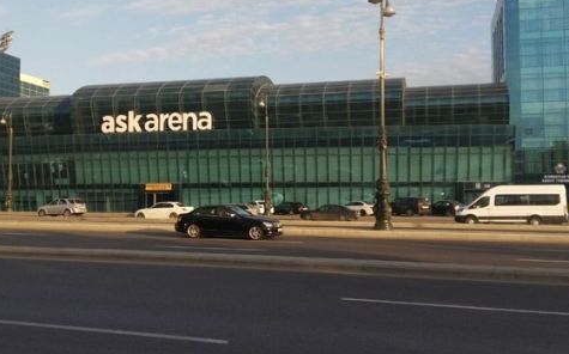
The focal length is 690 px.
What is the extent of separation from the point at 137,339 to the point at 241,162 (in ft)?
219

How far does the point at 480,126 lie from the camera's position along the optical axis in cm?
7235

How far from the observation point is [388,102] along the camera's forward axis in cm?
7430

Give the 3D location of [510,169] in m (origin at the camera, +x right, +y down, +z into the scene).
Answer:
(23.34, -0.82, 72.27)

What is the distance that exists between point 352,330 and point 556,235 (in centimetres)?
2171

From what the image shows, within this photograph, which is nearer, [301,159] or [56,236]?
[56,236]

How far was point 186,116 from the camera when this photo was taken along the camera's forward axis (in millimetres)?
77813

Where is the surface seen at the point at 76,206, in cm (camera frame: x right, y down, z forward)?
(-1908, 269, 6218)

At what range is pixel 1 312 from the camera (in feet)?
33.3

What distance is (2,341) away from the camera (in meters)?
8.22

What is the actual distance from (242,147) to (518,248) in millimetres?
53190

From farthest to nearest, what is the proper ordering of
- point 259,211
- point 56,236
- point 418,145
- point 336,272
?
point 418,145 → point 259,211 → point 56,236 → point 336,272

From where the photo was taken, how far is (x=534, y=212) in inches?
1618

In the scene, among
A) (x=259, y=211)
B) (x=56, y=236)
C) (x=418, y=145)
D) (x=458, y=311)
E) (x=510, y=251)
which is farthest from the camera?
(x=418, y=145)

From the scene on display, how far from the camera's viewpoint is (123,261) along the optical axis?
17552 millimetres

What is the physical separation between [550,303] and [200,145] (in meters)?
66.3

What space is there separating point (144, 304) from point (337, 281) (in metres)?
4.43

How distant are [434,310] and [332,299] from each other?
177 centimetres

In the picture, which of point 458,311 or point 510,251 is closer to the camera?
point 458,311

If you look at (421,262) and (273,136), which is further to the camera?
(273,136)

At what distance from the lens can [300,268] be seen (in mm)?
16054

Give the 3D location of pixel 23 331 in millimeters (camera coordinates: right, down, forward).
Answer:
(-3384, 2011, 8800)

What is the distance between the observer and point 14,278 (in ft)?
46.5
